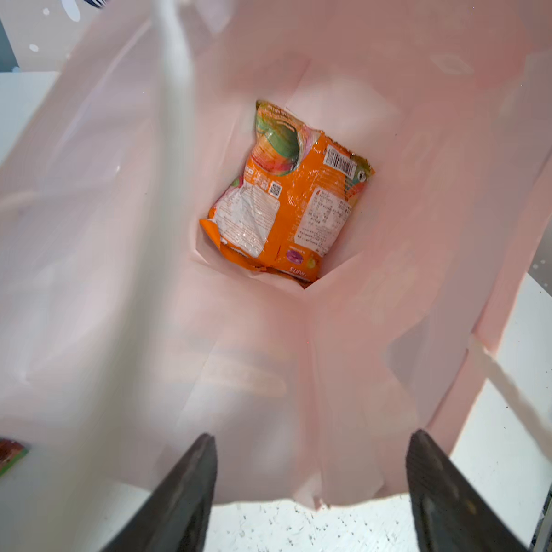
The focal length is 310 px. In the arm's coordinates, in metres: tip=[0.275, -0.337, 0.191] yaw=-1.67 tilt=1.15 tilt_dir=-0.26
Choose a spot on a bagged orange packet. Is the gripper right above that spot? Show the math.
Bagged orange packet: at (286, 205)
Where the gripper would land: (226, 495)
Error right in the picture ~ 0.013 m
Error up in the picture ~ 0.206 m
Picture right, in the arm's axes = (cos(yaw), sin(yaw)) = (cos(-1.67), sin(-1.67)) = (-0.099, -0.995)
Picture up, in the arm's axes = (-sin(yaw), cos(yaw)) = (0.995, -0.099)
Move = error right * picture right + error up * picture up = 0.013 * (-0.099, -0.995) + 0.206 * (0.995, -0.099) = (0.204, -0.033) m
New position = tip + move = (0.275, -0.337) + (0.204, -0.033) = (0.479, -0.370) m
Length of the move = sqrt(0.204**2 + (-0.033)**2) = 0.207 m
Lined up (within 0.02 m)? 0.207 >= 0.02, so no
